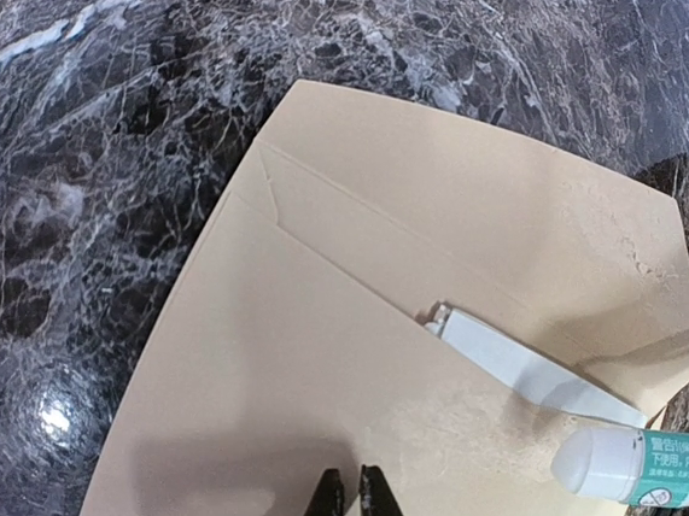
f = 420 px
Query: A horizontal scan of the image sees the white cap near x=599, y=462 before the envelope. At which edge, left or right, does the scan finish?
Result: left
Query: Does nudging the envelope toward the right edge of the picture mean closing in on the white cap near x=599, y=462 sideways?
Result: yes
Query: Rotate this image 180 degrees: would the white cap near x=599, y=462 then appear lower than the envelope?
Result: no
